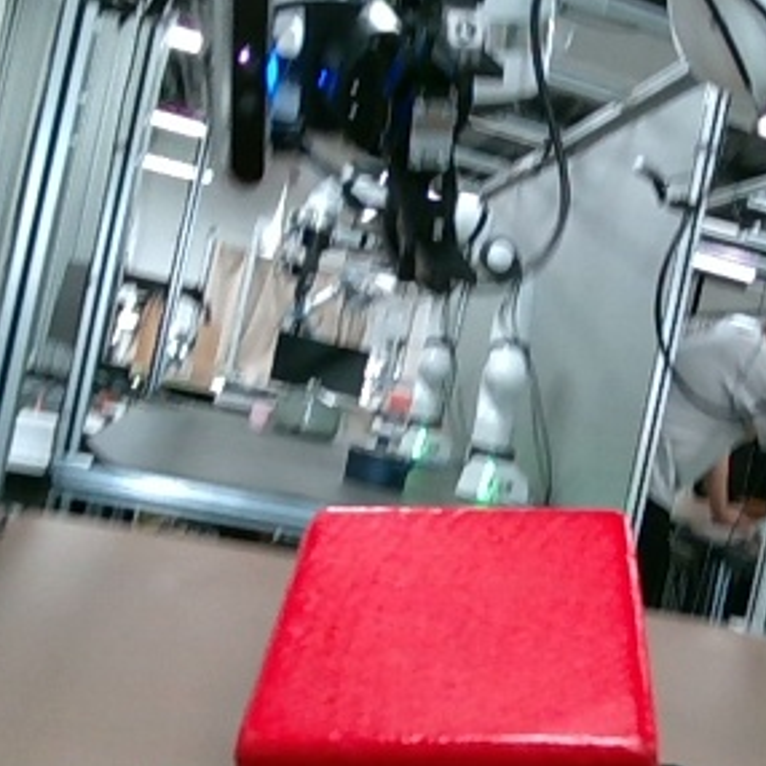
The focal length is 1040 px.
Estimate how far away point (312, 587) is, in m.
0.14
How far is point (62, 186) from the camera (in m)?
1.35
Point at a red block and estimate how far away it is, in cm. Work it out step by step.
Location: (445, 759)
Edges: (237, 751), (654, 751)
Span in the image = 654 − 237 = 417 px
True span ≈ 4.8 cm
Distance from the camera = focal length × true span / span in the image = 1040 × 4.8 / 417 = 12.0 cm
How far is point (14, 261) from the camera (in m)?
1.33
